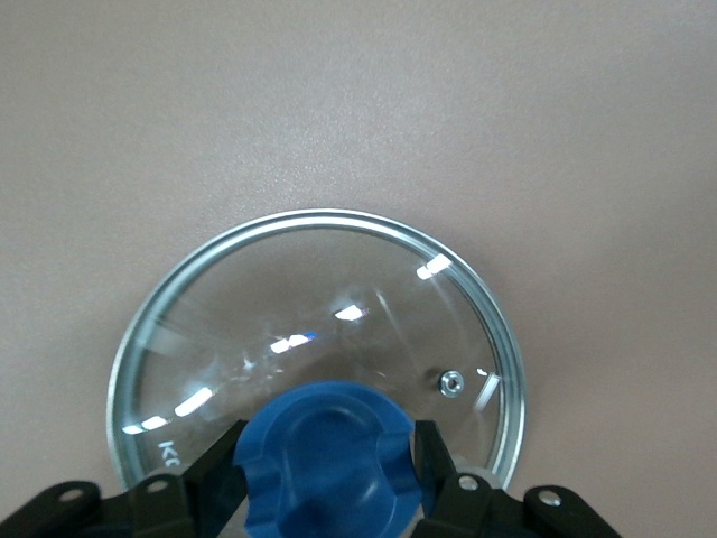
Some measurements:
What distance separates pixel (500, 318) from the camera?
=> 18.7 cm
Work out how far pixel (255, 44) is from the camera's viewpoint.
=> 17.3 cm
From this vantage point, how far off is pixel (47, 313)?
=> 17.7 cm
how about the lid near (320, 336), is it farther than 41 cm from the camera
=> No
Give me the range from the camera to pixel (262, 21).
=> 17.3 cm
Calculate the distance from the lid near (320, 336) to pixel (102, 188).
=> 10.7 cm
